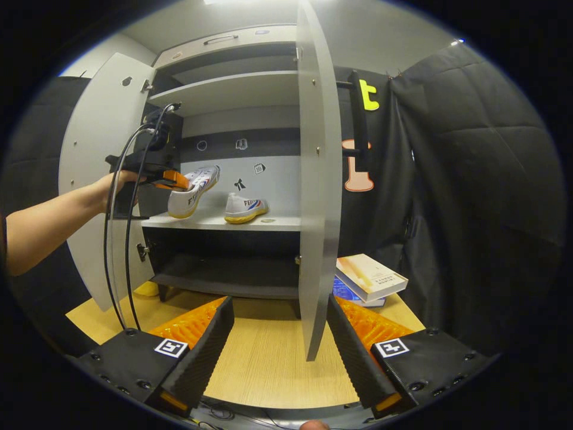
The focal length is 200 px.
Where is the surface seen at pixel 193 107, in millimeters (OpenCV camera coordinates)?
(-336, -452, 537)

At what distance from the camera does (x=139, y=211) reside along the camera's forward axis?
0.451 m

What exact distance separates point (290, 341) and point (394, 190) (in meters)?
0.927

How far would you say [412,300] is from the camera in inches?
31.64

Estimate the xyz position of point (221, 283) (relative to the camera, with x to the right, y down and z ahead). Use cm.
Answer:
(-18.0, 21.6, 47.8)

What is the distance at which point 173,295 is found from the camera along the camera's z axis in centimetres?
53.5

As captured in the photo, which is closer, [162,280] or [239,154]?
[162,280]

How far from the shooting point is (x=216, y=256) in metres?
0.663

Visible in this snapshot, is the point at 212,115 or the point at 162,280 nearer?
the point at 162,280

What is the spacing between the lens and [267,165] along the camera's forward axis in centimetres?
68.4

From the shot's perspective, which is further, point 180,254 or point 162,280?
point 180,254

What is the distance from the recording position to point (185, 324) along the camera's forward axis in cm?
9.1

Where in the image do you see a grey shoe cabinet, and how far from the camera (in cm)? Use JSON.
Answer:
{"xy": [233, 89], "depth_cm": 45.3}

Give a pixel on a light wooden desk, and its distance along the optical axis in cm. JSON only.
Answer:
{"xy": [268, 358], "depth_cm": 31.9}

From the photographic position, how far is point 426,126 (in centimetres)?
65.4

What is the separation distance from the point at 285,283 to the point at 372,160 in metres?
0.821

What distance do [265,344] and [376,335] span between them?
1.363ft

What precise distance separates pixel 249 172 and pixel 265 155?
0.095m

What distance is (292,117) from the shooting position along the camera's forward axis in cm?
63.8
